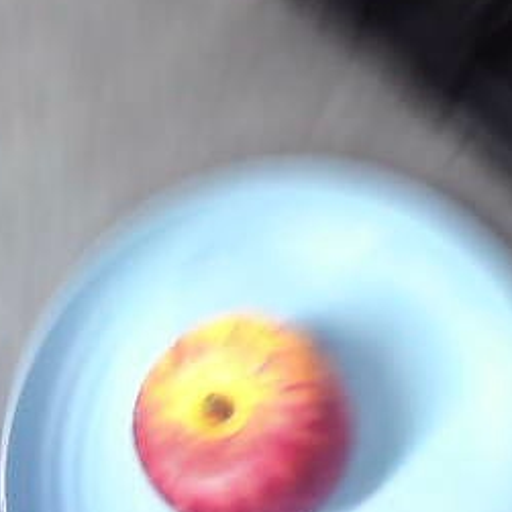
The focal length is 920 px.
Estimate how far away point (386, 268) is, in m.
0.351
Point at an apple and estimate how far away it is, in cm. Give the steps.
Location: (243, 427)
Edge pixels: (168, 349), (321, 502)
Size in pixels = √((321 - 168)² + (502 - 349)²) = 216 px
True size ≈ 6.6 cm
Depth = focal length · true size / size in pixels = 920 · 6.6 / 216 = 28.1 cm
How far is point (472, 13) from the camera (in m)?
0.360
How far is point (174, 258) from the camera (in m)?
0.359
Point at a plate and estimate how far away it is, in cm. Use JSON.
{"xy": [388, 313], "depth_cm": 34.8}
